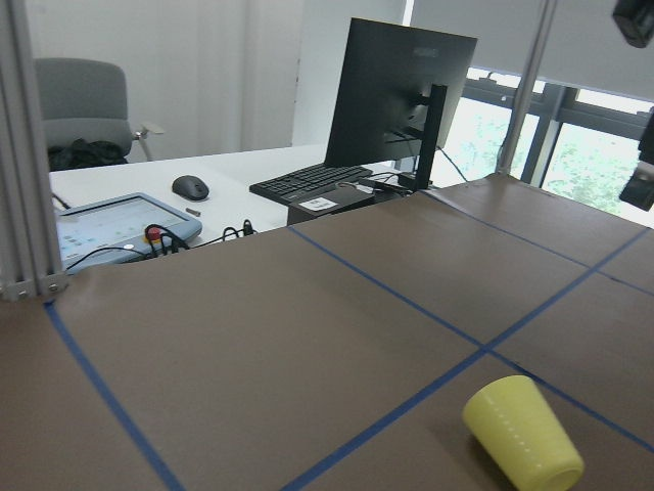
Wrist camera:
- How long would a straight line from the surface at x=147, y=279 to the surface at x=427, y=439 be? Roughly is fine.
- about 404 millimeters
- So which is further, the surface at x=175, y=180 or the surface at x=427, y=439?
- the surface at x=175, y=180
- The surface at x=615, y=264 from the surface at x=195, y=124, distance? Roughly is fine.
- about 2324 millimeters
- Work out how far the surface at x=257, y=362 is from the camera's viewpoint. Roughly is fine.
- about 517 millimeters
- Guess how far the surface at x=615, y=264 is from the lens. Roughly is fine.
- about 895 millimeters
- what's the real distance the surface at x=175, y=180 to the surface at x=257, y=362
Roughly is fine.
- about 772 millimeters
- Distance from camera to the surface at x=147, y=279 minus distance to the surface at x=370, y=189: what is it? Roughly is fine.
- about -627 millimeters
